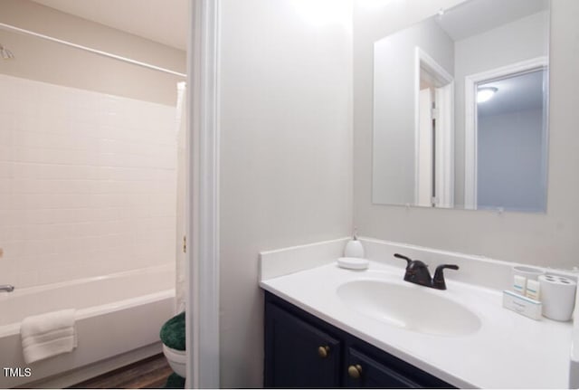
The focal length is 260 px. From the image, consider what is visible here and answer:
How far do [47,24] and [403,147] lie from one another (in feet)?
8.63

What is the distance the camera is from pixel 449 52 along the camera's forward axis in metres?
1.08

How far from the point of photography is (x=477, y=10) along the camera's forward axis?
3.34 ft

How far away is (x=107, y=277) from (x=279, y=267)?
186cm

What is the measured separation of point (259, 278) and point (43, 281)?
195cm

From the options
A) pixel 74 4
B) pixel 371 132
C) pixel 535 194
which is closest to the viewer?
pixel 535 194

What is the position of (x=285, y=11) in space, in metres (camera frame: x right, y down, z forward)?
(-0.02, -0.79, 1.10)

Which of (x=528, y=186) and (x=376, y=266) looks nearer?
(x=528, y=186)

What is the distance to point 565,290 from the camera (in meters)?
0.73

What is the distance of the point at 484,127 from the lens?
984mm

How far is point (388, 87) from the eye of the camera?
1.28m

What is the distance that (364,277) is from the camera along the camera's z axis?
3.62ft

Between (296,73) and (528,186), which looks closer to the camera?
(528,186)

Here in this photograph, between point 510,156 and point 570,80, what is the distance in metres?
0.27

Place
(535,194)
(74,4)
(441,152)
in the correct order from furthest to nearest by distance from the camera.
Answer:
(74,4), (441,152), (535,194)

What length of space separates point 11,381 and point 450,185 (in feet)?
7.84

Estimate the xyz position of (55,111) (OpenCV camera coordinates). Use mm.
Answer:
(-1777, -632, 1955)

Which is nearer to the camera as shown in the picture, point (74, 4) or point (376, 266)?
point (376, 266)

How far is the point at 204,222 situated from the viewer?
907 millimetres

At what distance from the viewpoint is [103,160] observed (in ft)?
7.08

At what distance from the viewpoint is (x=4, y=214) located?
5.88ft

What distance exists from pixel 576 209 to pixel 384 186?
650 millimetres

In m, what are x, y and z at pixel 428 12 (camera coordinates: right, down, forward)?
(0.62, -0.81, 1.14)
